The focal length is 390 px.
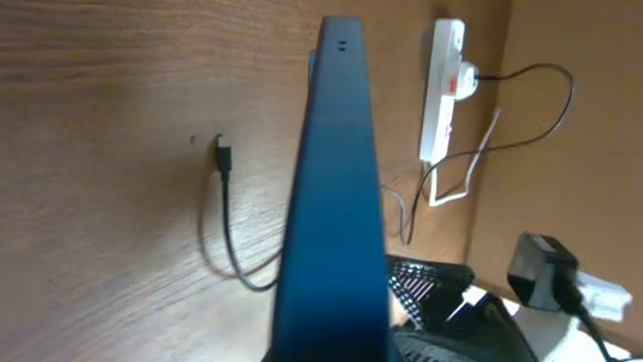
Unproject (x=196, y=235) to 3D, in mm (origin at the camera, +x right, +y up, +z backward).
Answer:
(-93, -41, -295)

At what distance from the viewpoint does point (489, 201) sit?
3.167 feet

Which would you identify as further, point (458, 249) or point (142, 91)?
point (458, 249)

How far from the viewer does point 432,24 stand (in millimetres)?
526

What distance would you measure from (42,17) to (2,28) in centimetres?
1.7

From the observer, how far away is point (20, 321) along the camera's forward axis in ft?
0.708

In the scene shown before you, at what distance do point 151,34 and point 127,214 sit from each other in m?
0.110

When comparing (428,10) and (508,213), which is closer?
(428,10)

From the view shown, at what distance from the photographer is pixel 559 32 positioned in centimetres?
78.1

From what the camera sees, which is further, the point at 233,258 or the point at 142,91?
the point at 233,258

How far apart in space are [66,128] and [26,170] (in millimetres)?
28

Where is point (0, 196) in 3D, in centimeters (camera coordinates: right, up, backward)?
(-15.6, -0.8, -19.6)

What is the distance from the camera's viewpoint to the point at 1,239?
20.0 cm

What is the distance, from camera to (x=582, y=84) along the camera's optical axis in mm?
773

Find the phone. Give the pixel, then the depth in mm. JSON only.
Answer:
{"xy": [337, 194], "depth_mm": 76}

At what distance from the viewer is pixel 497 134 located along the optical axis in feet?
2.995

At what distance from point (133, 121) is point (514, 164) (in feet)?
2.893

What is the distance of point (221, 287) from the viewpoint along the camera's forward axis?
327 mm
